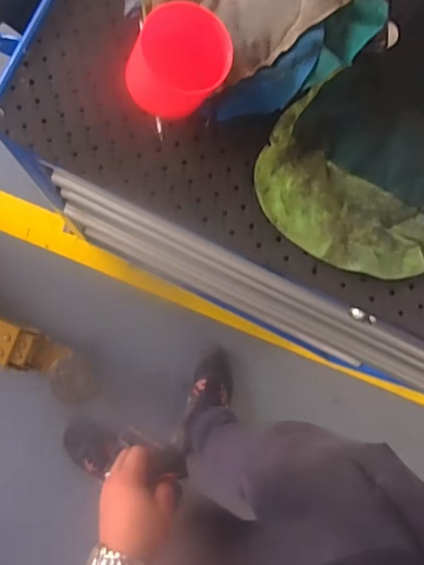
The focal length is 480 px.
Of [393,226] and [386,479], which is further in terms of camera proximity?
[386,479]

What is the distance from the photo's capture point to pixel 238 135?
380 mm

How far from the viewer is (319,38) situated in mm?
343

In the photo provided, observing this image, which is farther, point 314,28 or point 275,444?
point 275,444

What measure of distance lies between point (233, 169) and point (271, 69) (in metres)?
0.08

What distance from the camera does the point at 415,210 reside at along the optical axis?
384 millimetres

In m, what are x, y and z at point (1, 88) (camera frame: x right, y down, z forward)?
(-0.162, -0.150, 0.338)

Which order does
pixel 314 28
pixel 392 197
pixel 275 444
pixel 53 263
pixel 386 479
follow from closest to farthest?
pixel 314 28, pixel 392 197, pixel 386 479, pixel 275 444, pixel 53 263

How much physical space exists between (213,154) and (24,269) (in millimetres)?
1029

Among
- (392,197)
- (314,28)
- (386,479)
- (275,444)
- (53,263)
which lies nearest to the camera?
(314,28)

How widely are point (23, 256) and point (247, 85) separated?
1.05m

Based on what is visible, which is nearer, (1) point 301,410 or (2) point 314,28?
(2) point 314,28

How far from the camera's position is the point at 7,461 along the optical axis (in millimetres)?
1267

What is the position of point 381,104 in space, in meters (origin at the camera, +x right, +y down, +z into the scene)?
(0.121, -0.134, 0.375)

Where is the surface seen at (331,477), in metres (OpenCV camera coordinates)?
(0.140, 0.237, 0.666)

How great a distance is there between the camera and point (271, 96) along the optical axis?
14.06 inches

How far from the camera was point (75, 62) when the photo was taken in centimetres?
35.6

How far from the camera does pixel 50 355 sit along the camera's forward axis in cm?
121.2

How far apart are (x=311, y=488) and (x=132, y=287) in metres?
0.75

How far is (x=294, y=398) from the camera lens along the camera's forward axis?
1332 millimetres

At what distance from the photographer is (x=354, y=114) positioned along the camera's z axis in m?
0.37

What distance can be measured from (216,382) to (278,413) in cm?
17.8

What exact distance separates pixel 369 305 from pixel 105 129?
0.783 ft
